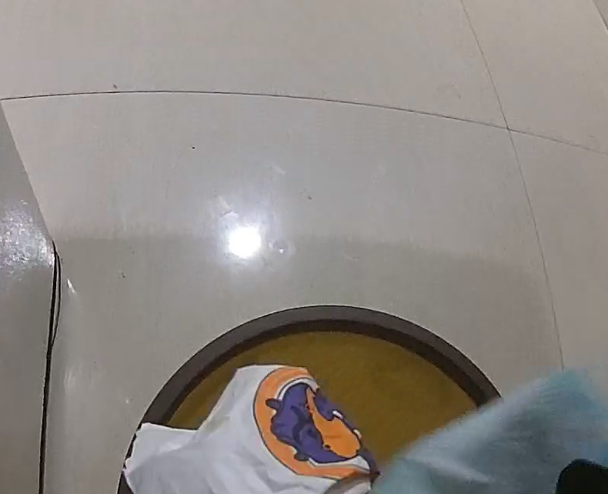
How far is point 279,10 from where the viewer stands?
2.763 ft

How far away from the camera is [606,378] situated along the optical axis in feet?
2.214

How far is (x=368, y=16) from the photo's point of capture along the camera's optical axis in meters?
0.878

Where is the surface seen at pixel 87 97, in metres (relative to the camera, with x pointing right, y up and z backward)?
(-0.272, 0.208, -0.699)

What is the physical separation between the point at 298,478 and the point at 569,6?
4.154ft

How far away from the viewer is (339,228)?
677 millimetres

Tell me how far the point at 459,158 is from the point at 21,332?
59.4 cm

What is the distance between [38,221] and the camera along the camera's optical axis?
49.7 cm

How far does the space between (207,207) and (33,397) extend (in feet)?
0.954

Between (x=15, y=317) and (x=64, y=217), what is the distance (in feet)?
0.763

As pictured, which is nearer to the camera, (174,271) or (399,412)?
(399,412)

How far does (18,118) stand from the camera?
2.183 ft

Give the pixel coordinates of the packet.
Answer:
[491, 476]

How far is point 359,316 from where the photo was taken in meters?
0.342

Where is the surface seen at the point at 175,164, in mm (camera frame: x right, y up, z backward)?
(-149, 103, -673)

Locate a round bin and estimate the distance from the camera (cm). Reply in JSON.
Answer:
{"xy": [429, 349], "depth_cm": 34.2}

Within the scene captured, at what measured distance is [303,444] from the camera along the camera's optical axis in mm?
121

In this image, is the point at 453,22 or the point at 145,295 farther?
the point at 453,22

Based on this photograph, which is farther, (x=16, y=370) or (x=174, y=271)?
(x=174, y=271)
